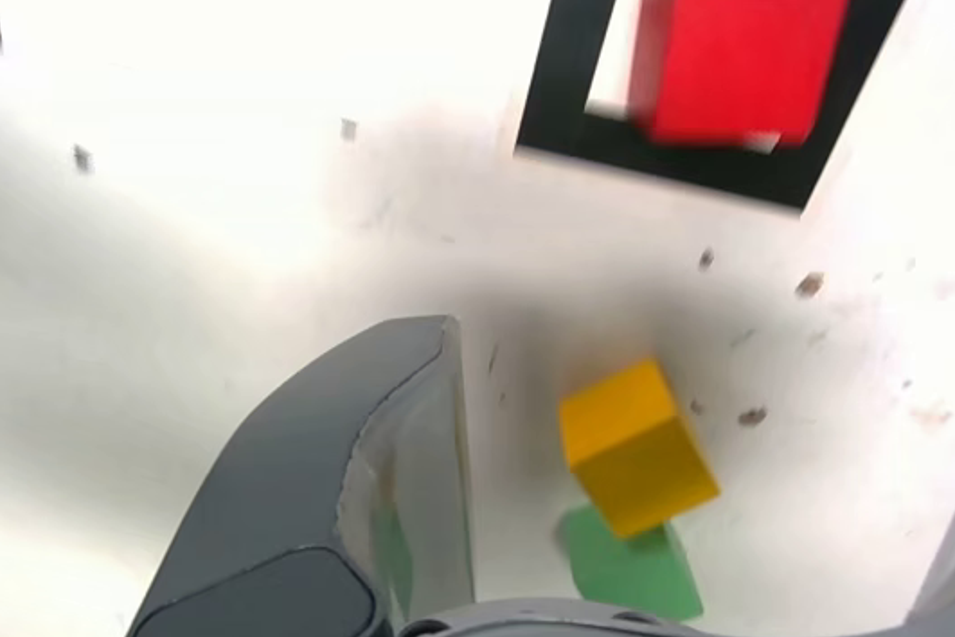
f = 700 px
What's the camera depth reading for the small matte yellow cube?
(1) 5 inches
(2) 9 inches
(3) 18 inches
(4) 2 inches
2
